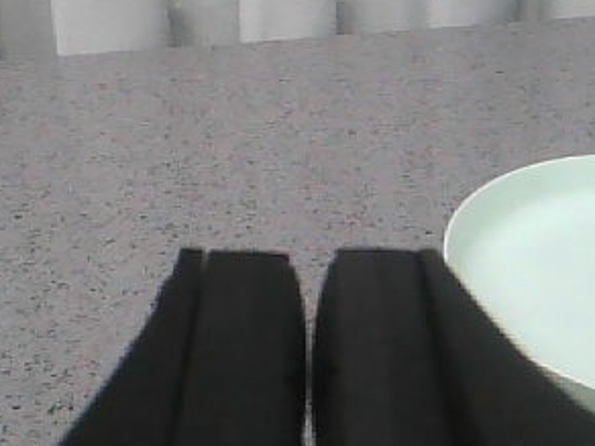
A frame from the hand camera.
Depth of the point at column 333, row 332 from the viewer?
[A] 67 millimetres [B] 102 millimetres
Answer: B
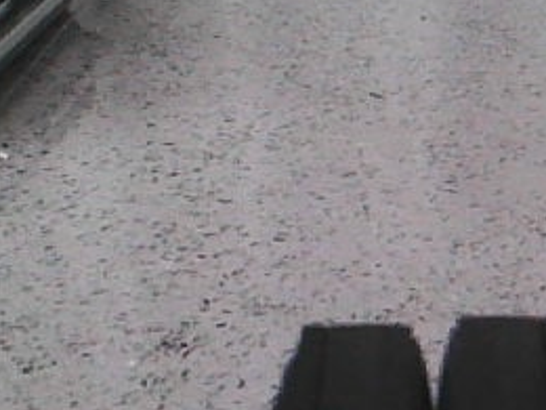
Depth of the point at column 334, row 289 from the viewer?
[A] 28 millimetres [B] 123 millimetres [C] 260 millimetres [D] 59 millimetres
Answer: C
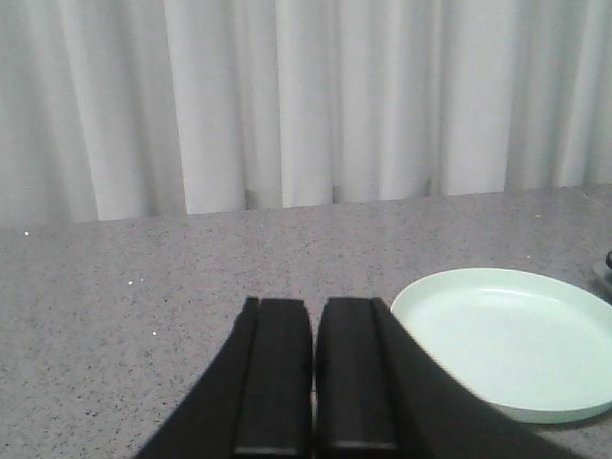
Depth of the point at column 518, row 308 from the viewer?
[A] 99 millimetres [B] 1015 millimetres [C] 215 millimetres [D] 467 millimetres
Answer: D
